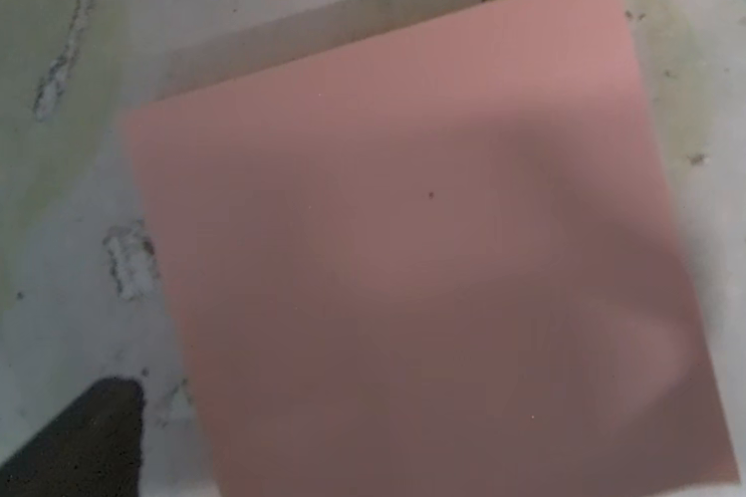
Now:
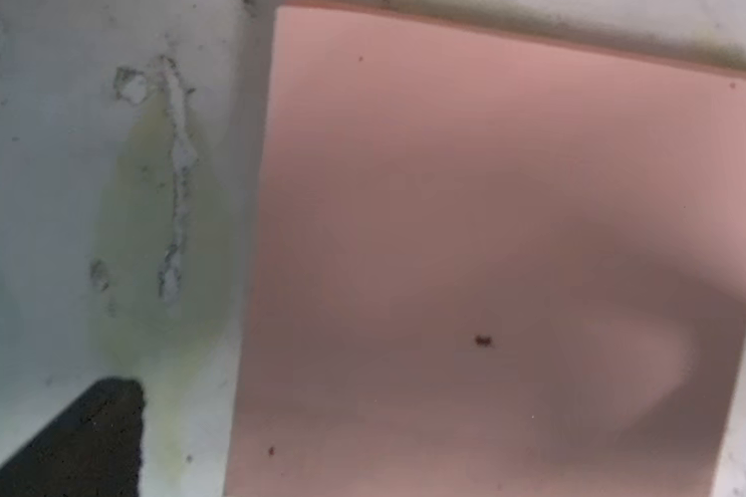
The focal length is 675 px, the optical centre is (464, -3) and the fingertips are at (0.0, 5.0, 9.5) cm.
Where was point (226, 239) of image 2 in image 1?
[119, 64]
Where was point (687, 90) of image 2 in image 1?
[601, 16]
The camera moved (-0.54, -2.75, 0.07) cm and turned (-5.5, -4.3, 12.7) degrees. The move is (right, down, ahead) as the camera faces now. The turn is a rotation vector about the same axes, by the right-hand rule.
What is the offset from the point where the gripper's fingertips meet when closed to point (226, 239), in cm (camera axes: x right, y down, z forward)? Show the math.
Match in image 1: (119, 64)
Lens distortion: small
Without the rotation = (119, 64) rotated by (5.5, 4.3, -12.7) degrees = (198, 64)
Disparity in y = 64 - 239 = -175 px
Pixels from centre = 64 - (-3) = 67 px
Depth = (focal length * move down - pixels from centre * move ahead) / disparity = (675 * (-2.75) - 67 * 0.07) / (-175) = (-1856.25 - 4.69) / (-175) = -1860.94 / (-175) = 10.6 cm
Right of the camera: about -3.7 cm
Down from the camera: about 3.5 cm
From the fingertips = (right, down, depth) - fingertips = (-3.7, 3.5, 10.6) - (0.0, 5.0, 9.5) = (-3.7, -1.5, 1.1) cm
Would closing now pinch that exact spot? no
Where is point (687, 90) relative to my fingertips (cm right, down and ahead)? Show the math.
Match in image 1: (601, 16)
Lens distortion: small
Without the rotation = (601, 16) rotated by (5.5, 4.3, -12.7) degrees = (649, -86)
Disparity in y = -86 - 90 = -176 px
Pixels from centre = -86 - (-3) = -83 px
Depth = (focal length * move down - pixels from centre * move ahead) / disparity = (675 * (-2.75) - (-83) * 0.07) / (-176) = (-1856.25 - (-5.81)) / (-176) = -1850.44 / (-176) = 10.5 cm
Right of the camera = (x - centre x) * depth / focal length = (687 - 464) * 10.5 / 675 = 3.5 cm
Down from the camera = (y - centre y) * depth / focal length = (90 - (-3)) * 10.5 / 675 = 1.4 cm
From the fingertips = (right, down, depth) - fingertips = (3.5, 1.4, 10.5) - (0.0, 5.0, 9.5) = (3.5, -3.6, 1.0) cm
Would closing now pinch that exact spot? no
